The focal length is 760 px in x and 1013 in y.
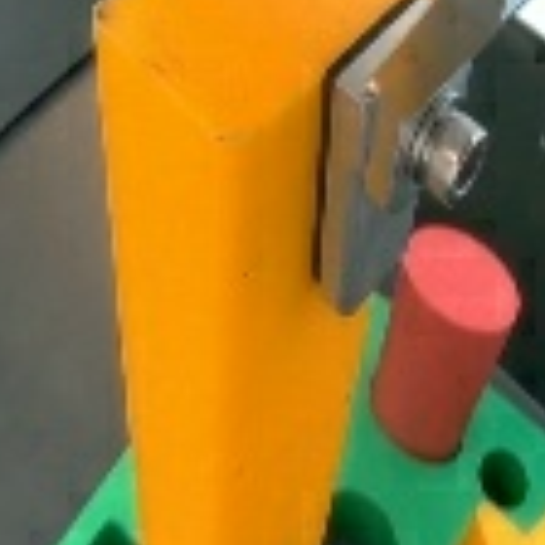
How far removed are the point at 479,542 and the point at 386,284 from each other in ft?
0.758

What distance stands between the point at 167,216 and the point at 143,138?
0.011 meters

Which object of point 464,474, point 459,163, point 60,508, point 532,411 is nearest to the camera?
point 459,163

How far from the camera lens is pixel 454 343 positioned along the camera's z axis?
1.102 ft

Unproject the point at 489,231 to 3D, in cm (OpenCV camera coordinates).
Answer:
(13.3, -1.8, 47.5)

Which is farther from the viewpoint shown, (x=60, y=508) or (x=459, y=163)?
(x=60, y=508)

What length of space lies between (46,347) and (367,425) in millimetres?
211

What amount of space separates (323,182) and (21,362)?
391mm

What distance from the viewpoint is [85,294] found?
50.4 cm

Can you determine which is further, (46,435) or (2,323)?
(2,323)

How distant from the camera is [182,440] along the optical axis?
6.46 inches

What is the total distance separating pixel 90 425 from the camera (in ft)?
1.519

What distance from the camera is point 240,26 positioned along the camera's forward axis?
0.123m

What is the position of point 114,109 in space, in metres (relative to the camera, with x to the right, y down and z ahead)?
(-0.027, -0.021, 0.130)

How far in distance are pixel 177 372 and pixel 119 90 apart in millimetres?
46

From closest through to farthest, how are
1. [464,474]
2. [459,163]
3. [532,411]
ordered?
1. [459,163]
2. [464,474]
3. [532,411]

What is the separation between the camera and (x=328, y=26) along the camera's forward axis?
12.4 cm

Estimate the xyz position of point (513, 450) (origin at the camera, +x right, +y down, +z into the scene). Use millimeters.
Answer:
(131, 73, 414)

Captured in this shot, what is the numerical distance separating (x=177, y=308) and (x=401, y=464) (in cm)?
28.9

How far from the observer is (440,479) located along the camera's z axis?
40.5cm

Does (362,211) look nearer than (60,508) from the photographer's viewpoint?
Yes

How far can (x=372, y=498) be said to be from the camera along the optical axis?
39.9 centimetres

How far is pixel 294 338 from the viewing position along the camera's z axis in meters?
0.152
